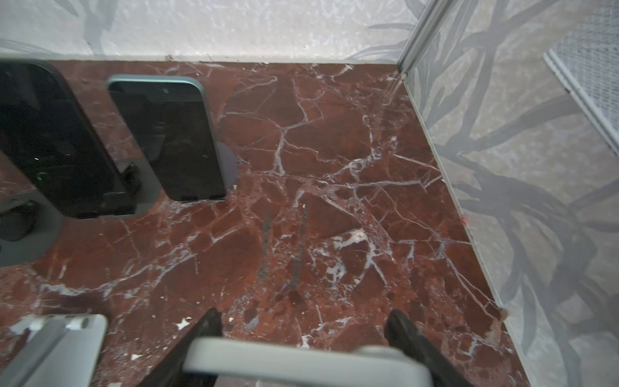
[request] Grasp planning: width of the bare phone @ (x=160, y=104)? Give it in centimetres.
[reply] My estimate is 7.3 centimetres.
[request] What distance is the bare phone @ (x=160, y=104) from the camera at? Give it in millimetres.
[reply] Its depth is about 184 millimetres.
